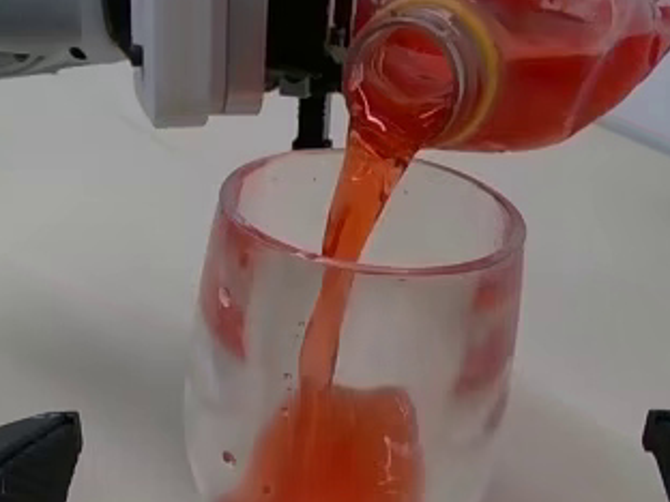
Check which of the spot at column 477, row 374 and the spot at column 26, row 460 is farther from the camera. The spot at column 477, row 374.
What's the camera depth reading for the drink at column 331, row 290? Around 15.3 centimeters.
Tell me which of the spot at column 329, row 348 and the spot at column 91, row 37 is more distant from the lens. The spot at column 91, row 37.
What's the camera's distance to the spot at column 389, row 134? Around 18.3 centimeters.
